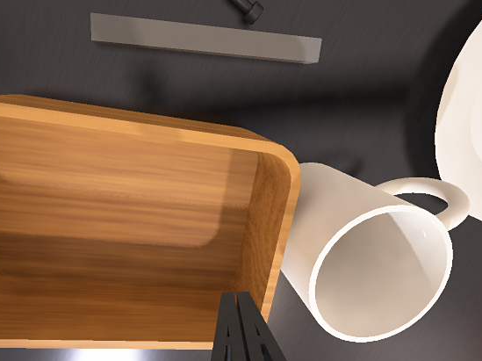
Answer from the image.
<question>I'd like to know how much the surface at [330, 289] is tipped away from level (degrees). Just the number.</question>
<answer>90</answer>
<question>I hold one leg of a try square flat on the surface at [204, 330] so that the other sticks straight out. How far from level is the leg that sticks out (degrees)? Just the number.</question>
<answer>0</answer>
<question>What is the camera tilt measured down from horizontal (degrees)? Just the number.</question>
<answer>69</answer>
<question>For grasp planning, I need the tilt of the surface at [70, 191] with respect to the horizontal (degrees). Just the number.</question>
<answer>0</answer>
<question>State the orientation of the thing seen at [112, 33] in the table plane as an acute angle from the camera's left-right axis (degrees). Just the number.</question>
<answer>6</answer>
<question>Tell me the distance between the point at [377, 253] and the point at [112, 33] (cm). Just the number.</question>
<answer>20.5</answer>
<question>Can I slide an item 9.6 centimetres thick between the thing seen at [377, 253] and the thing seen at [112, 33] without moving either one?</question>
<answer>no</answer>
